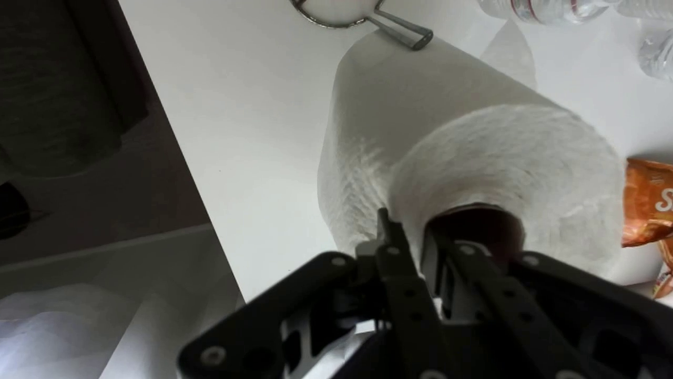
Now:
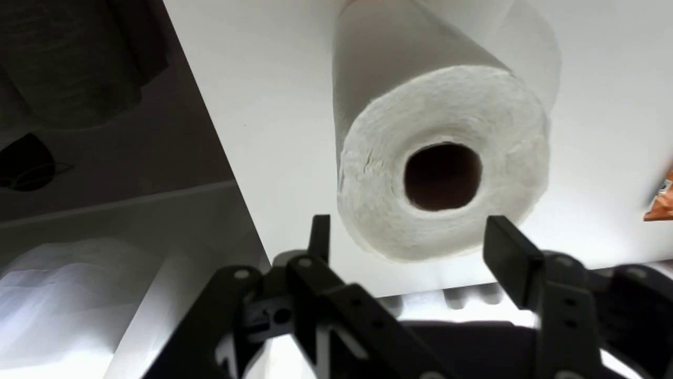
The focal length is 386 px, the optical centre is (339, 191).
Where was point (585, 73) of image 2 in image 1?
hidden
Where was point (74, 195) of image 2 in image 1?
[47, 243]
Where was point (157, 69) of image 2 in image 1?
[138, 117]
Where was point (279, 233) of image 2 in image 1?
[254, 271]
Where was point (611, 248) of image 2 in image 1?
hidden
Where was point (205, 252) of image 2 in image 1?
[182, 295]
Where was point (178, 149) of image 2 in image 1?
[156, 193]
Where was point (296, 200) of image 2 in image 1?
[270, 239]
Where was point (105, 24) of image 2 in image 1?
[88, 78]
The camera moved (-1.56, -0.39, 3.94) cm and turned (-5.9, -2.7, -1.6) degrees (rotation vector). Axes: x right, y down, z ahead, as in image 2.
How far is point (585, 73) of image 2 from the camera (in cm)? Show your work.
Match in image 1: hidden, so can't triangulate
Depth ≈ 45.8 cm
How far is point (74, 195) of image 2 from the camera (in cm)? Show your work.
Match in image 1: (47, 243)
Lens distortion: small
Corrected for the turn = (47, 243) rotated by (5.9, 2.7, 1.6) degrees = (76, 194)
Shift in x = 76 - 74 = 2 px, too small to triangulate
Depth ≈ 149.0 cm
